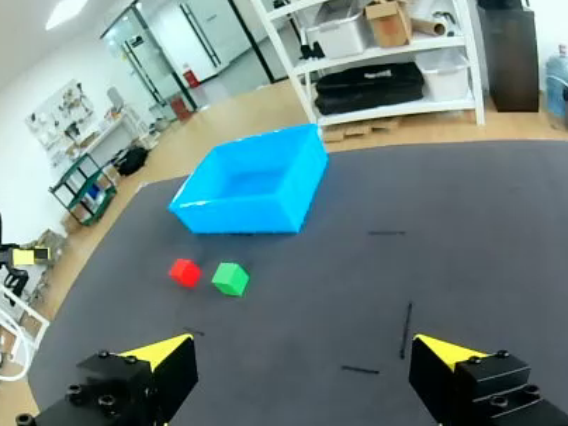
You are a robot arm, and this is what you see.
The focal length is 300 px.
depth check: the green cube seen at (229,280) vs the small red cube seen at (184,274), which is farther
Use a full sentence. Of the green cube seen at (229,280) and the small red cube seen at (184,274), the one sitting further away is the small red cube.
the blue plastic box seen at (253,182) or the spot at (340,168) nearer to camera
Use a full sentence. Looking at the blue plastic box seen at (253,182) and the spot at (340,168), the camera sits closer to the spot at (340,168).
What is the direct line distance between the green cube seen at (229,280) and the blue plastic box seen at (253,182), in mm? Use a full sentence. A straight line from the green cube seen at (229,280) to the blue plastic box seen at (253,182) would be 234 millimetres long.
